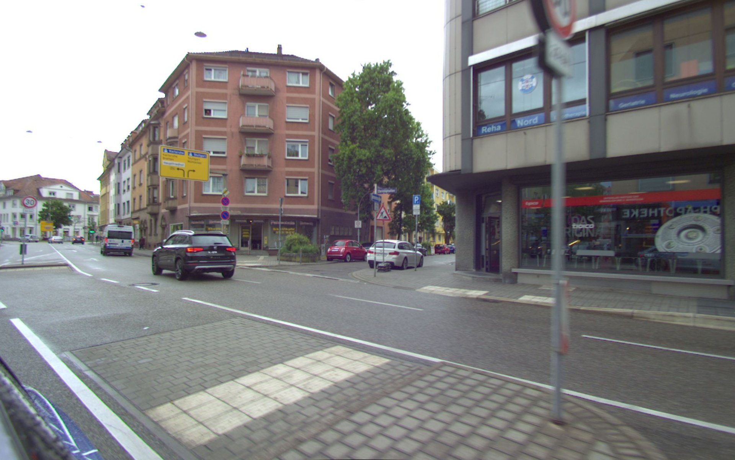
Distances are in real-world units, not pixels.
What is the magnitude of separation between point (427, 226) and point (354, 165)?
73.7 ft

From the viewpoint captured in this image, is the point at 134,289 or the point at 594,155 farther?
the point at 134,289

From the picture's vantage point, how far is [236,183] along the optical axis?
3305cm

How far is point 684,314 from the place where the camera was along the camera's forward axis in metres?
8.21

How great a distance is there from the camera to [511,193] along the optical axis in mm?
12246

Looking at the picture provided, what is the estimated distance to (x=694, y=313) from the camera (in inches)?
321

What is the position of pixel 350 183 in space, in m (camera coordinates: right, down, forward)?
(-0.92, -3.68, 31.86)

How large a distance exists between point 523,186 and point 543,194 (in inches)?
84.5

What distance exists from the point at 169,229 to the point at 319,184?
1585 centimetres

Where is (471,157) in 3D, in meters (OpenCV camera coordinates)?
(3.44, -2.16, 11.97)

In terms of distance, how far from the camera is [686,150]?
8.56 m

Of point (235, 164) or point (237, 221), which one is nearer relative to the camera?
point (237, 221)

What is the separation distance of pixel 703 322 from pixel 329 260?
1978cm

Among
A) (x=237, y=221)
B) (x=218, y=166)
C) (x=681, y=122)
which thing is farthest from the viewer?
(x=218, y=166)

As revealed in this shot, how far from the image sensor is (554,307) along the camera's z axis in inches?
376

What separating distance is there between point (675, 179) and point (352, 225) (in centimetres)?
3182

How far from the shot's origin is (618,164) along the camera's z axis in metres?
9.88

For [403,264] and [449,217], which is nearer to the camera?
[403,264]

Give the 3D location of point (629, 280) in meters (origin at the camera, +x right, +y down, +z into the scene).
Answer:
(7.09, 1.32, 10.12)

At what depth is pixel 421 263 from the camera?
844 inches

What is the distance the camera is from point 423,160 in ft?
110

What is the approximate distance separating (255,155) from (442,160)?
24.0 m

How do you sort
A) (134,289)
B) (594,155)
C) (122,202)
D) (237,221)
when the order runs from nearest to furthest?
(594,155) → (134,289) → (237,221) → (122,202)
